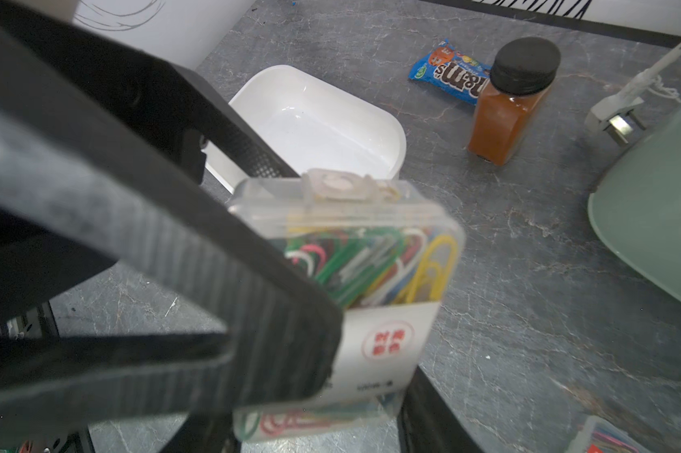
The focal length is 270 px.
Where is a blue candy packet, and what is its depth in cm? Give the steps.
Location: (445, 69)
Opposite edges: (444, 89), (459, 52)
Size in pixels = √((459 - 444)² + (89 - 52)²) = 40 px
Real size ≈ 4.8 cm
Distance from the camera = focal length × real size / size in pixels = 270 × 4.8 / 40 = 32.4 cm
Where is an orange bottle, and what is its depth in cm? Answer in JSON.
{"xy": [526, 62], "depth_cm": 20.3}
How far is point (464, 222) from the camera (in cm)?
27.7
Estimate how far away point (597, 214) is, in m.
0.221
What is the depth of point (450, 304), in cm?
25.5
